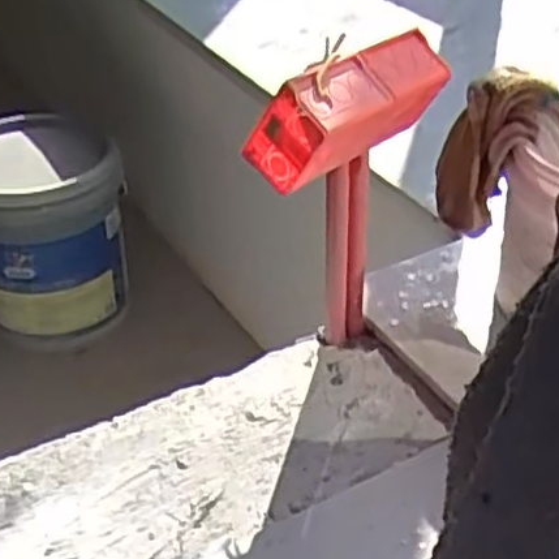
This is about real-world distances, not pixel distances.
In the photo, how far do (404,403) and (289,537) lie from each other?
19.2cm

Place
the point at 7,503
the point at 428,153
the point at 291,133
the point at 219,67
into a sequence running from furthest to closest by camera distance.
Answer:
the point at 219,67
the point at 428,153
the point at 7,503
the point at 291,133

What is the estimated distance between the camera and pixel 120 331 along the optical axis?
5.980 ft

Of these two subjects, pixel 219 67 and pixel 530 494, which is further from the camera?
pixel 219 67

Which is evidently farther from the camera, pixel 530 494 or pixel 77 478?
pixel 77 478

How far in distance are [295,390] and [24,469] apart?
0.244 metres

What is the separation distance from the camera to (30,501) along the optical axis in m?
0.725

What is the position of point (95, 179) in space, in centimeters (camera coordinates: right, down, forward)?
(-31.1, -17.1, 153.6)

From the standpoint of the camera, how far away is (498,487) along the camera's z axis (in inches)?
10.55

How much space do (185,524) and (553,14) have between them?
3.858ft

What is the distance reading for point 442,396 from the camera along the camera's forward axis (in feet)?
2.669

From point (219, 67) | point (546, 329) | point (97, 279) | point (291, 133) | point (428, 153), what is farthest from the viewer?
point (97, 279)

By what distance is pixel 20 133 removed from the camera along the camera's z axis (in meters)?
1.738

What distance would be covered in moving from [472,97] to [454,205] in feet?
0.372

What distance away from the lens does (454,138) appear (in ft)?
2.739

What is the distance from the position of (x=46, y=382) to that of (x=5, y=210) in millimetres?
424

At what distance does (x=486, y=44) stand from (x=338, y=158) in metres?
0.961

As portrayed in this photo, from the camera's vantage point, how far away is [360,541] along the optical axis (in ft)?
2.171

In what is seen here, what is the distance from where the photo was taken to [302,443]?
76.3 centimetres

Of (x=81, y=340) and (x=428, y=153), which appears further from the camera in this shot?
(x=81, y=340)

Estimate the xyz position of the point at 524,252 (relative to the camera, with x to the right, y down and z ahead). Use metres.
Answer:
(0.235, -0.026, 0.830)

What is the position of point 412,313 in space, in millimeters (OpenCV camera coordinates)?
(136, 35, 894)

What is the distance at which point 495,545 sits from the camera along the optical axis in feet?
0.886
